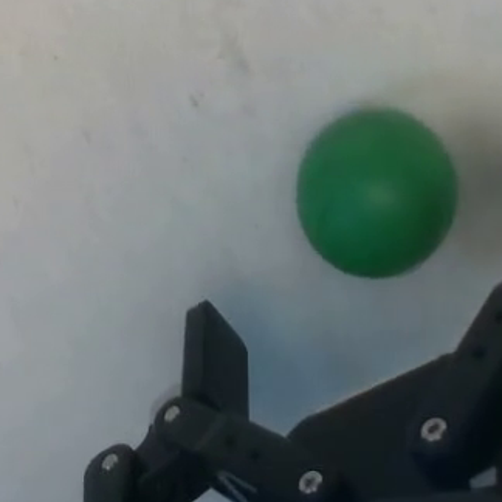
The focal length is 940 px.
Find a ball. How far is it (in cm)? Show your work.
Position in the image: (378, 191)
Edge pixels: (316, 251), (435, 133)
Size in the image = √((435 - 316)² + (251 - 133)²) = 168 px
Physical size ≈ 4.2 cm
Distance from the camera = focal length · physical size / size in the image = 940 · 4.2 / 168 = 23.5 cm
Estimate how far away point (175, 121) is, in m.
0.266
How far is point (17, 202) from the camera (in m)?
0.287
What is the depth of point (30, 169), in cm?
27.9
